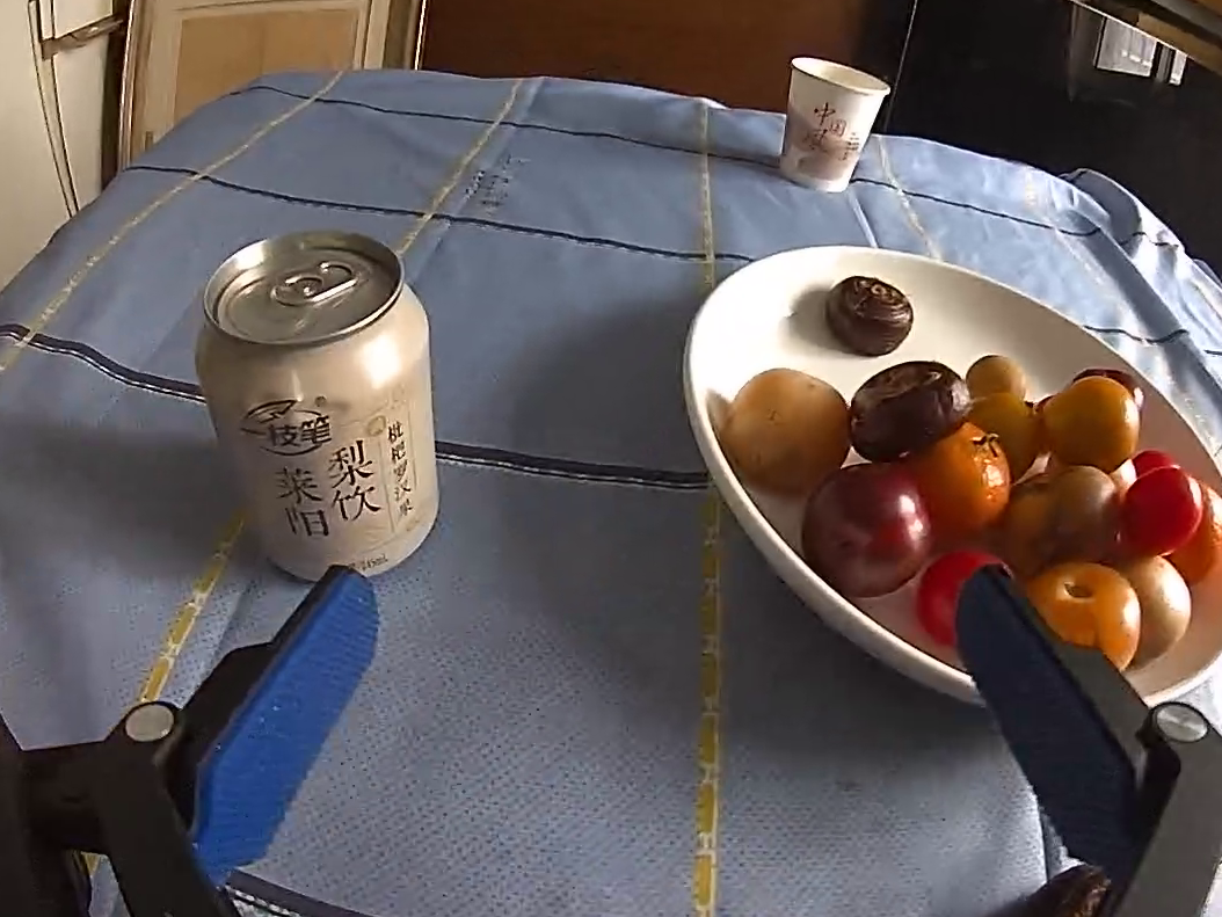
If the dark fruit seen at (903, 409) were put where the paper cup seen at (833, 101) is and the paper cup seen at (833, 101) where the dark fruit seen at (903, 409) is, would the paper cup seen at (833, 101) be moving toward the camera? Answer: Yes
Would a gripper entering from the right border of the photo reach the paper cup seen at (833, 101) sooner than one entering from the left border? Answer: Yes
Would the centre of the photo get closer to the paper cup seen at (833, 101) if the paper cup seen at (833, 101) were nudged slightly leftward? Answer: Yes
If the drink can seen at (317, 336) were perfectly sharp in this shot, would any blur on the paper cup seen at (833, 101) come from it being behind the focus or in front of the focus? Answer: Behind the focus
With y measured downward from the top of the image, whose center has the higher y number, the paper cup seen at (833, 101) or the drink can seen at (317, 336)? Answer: The drink can
